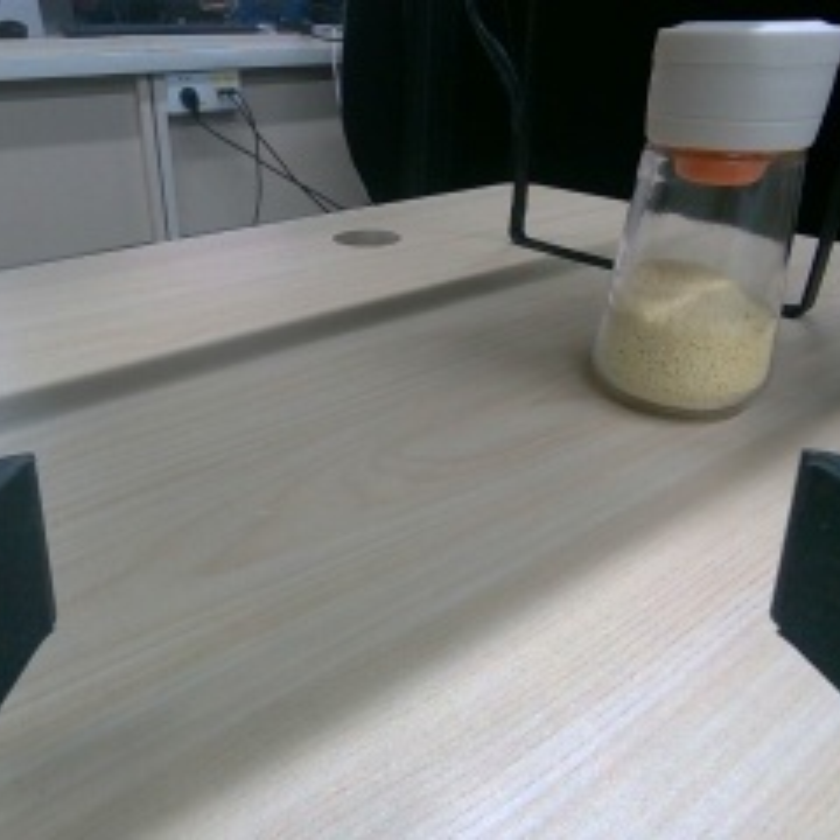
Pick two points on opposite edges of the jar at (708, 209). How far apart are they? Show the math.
Physical size ~ 7.3 cm
Edge pixels: (634, 194), (796, 228)
Size in the image = sqrt((796 - 634)**2 + (228 - 194)**2) = 166 px
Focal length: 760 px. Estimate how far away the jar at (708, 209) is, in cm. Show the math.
Depth = focal length * physical size / size in the image = 760 * 7.3 / 166 = 33.4 cm
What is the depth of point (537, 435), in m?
0.352
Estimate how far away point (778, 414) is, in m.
0.376
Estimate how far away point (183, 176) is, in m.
1.660
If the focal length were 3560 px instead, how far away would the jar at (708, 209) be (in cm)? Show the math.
Depth = focal length * physical size / size in the image = 3560 * 7.3 / 166 = 156.6 cm
